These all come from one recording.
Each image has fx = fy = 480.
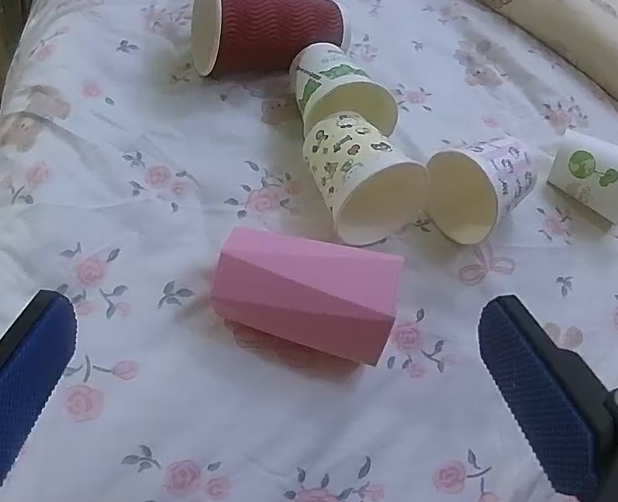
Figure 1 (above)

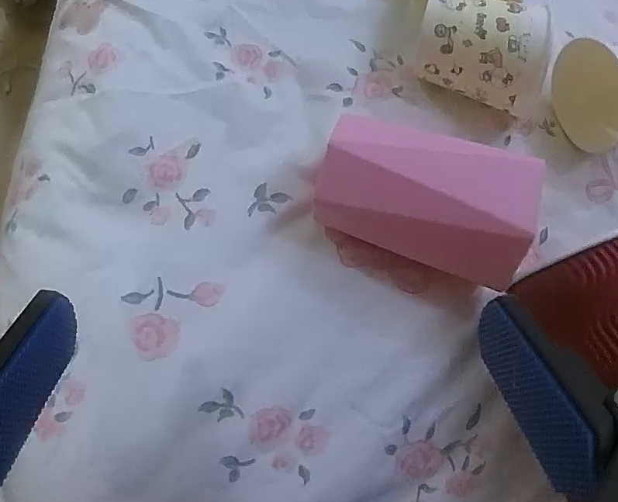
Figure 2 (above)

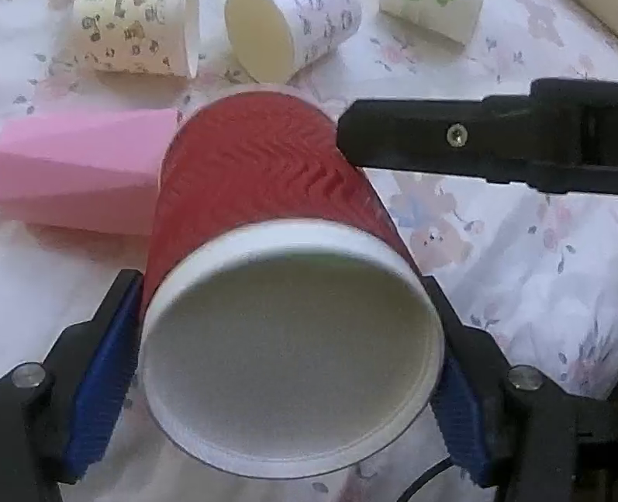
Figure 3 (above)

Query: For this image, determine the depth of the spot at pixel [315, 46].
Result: 269 millimetres
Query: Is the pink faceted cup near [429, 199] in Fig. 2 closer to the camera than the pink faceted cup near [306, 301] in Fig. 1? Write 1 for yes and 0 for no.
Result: 1
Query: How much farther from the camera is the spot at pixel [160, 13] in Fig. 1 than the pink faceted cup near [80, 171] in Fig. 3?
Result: 209 millimetres
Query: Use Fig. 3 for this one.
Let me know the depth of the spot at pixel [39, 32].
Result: 261 millimetres
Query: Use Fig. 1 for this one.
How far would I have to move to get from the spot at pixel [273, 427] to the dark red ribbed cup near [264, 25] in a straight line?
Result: 287 millimetres
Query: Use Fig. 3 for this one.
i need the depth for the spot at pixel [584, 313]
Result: 274 millimetres
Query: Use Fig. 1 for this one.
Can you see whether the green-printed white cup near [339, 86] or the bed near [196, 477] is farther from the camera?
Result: the green-printed white cup
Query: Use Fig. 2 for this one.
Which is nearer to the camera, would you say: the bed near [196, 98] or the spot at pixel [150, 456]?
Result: the spot at pixel [150, 456]
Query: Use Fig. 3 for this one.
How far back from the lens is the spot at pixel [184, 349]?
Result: 87 millimetres
